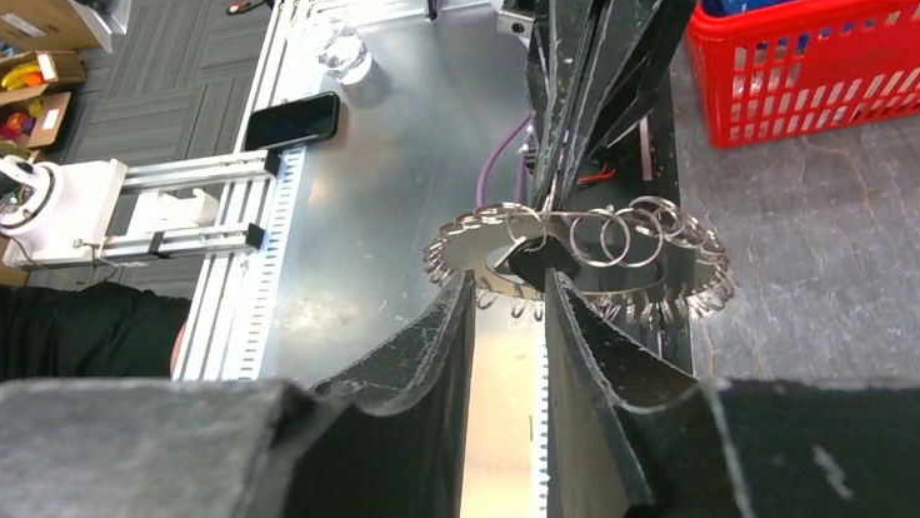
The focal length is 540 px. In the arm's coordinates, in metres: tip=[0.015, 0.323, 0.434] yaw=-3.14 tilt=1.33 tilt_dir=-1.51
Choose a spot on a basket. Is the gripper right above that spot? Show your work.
Basket: at (866, 54)
Spot straight below the gripper: (623, 414)
Error right in the image ≈ 0.231 m
Error up in the image ≈ 0.254 m
Image right, in the arm's axes = (cos(yaw), sin(yaw)) = (cos(-3.14), sin(-3.14)) = (-1.000, -0.002)
Image up, in the arm's axes = (-sin(yaw), cos(yaw)) = (0.002, -1.000)
Move = error right × image right + error up × image up = 0.231 × (-1.000, -0.002) + 0.254 × (0.002, -1.000) = (-0.230, -0.254) m
Target = tip + move = (0.015, 0.323) + (-0.230, -0.254) = (-0.215, 0.069) m
Length of the move = √((-0.230)² + (-0.254)²) = 0.343 m
Lined up (within 0.02 m)? 0.343 ≥ 0.02, so no
